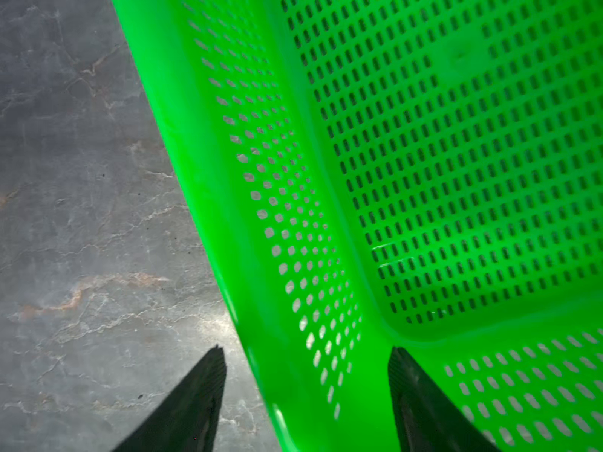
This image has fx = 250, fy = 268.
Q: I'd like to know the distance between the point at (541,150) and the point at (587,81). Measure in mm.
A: About 38 mm apart.
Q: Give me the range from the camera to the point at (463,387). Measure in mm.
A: I'd estimate 139 mm.
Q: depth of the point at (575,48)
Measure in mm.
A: I'd say 131 mm.
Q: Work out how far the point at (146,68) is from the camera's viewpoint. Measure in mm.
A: Its depth is about 87 mm.
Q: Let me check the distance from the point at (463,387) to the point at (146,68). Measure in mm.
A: They're about 200 mm apart.
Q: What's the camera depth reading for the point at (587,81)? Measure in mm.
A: Somewhere near 132 mm.
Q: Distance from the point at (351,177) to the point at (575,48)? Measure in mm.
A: Close to 134 mm.
